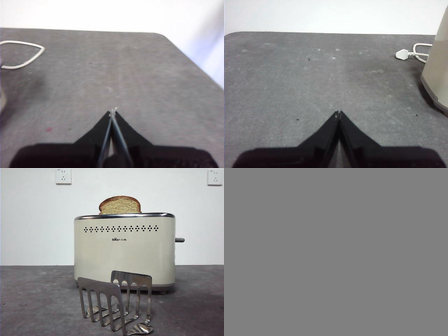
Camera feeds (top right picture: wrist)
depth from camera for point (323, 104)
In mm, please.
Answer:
Its depth is about 311 mm.
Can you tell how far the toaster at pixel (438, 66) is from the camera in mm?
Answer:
Its depth is about 302 mm.
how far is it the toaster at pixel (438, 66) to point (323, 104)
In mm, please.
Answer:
Around 230 mm, point to point.
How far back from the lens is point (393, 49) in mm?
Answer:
573 mm from the camera.
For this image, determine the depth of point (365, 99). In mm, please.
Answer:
About 330 mm.
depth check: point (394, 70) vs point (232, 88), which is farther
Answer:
That's point (394, 70).
